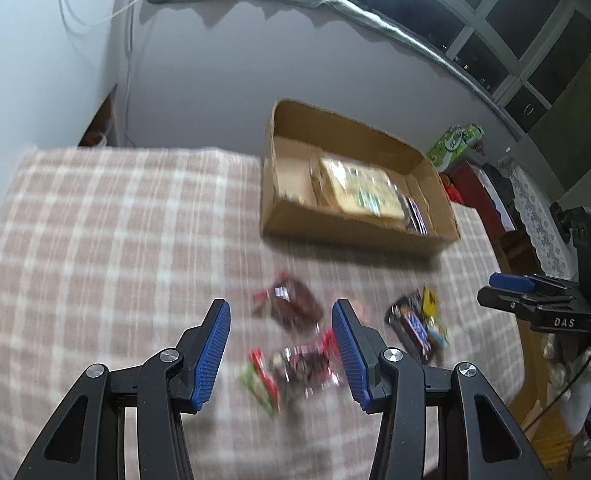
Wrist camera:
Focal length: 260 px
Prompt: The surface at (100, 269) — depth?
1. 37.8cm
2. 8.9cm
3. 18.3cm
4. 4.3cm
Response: 3. 18.3cm

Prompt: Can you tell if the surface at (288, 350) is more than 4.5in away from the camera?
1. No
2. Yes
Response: 2. Yes

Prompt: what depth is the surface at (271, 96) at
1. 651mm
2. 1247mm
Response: 1. 651mm

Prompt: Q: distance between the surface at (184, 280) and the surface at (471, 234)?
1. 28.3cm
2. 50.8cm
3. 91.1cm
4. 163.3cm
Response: 2. 50.8cm

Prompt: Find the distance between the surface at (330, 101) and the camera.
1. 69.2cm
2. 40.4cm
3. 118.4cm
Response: 1. 69.2cm

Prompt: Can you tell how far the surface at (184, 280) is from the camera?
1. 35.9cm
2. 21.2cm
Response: 2. 21.2cm

